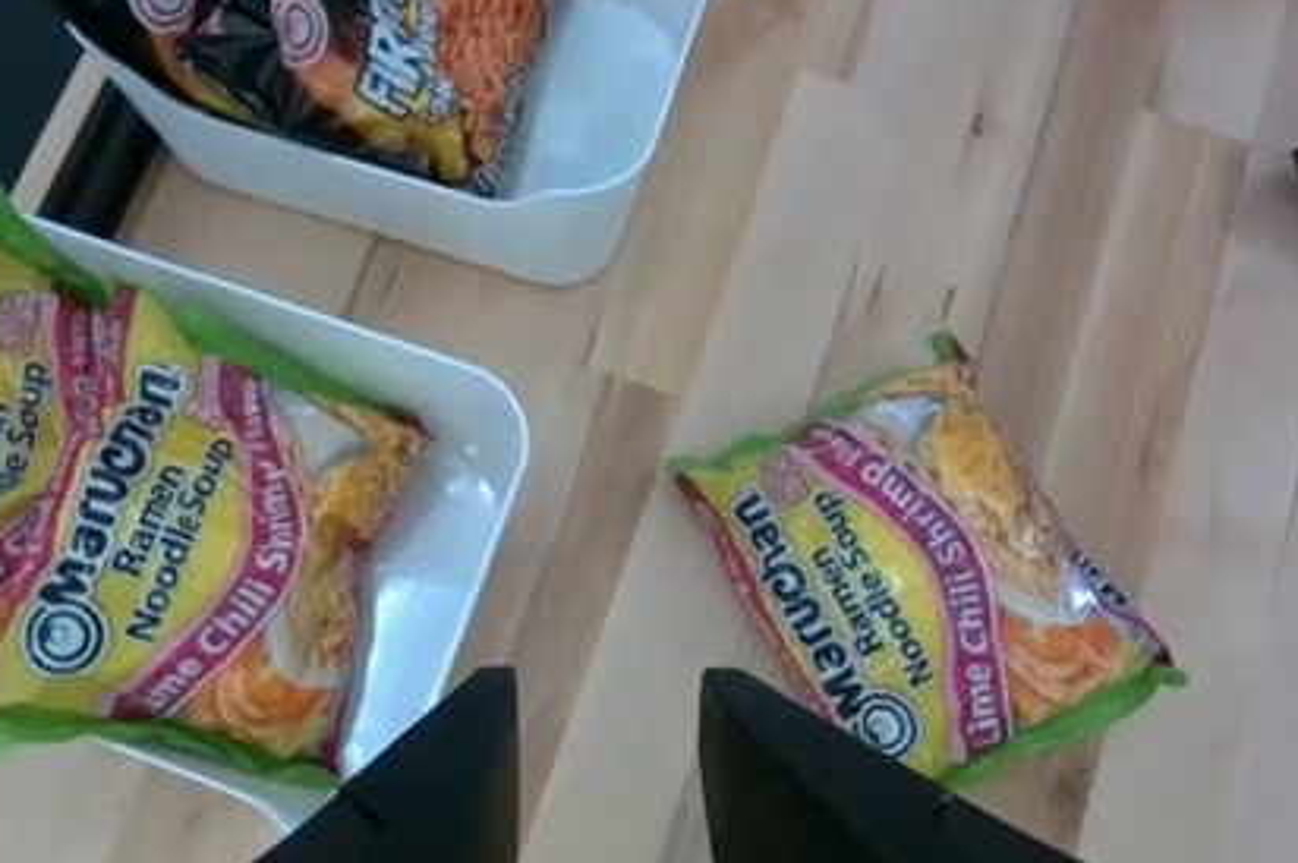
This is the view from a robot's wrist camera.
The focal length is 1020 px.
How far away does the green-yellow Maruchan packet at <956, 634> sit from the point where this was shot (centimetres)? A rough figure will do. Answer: The green-yellow Maruchan packet at <956, 634> sits about 32 centimetres away.
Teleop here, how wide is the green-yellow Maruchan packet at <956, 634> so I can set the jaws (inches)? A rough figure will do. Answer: 4 inches
